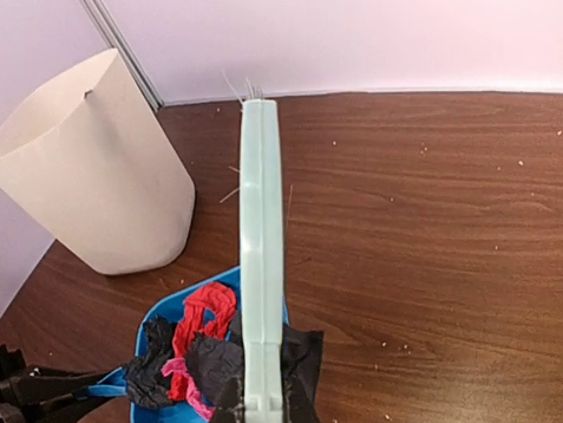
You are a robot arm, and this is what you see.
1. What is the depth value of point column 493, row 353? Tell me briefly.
Looks like 33.1 cm.
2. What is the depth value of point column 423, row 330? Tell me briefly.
Looks like 37.6 cm.
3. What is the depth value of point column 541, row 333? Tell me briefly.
Looks like 32.1 cm.
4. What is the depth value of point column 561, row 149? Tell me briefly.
Looks like 44.2 cm.
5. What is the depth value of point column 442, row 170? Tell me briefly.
Looks like 49.9 cm.
